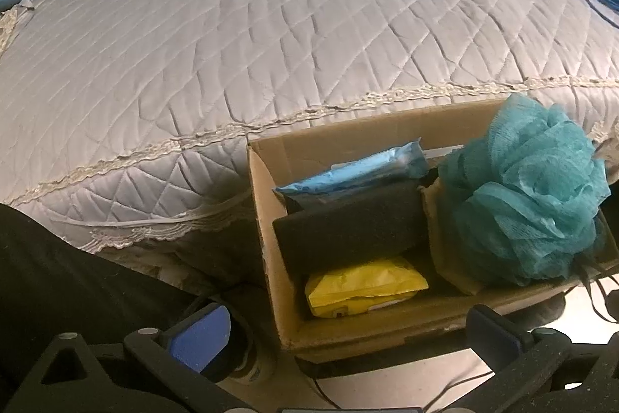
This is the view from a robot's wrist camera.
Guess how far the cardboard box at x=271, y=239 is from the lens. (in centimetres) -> 24.8 centimetres
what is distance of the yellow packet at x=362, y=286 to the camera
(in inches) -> 10.0 inches
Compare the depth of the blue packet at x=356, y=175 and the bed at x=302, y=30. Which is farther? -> the bed
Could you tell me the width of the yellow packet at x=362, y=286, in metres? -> 0.033 metres
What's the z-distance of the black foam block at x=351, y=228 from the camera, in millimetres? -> 252 millimetres
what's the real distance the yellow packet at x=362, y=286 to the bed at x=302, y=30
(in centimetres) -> 27.0 centimetres
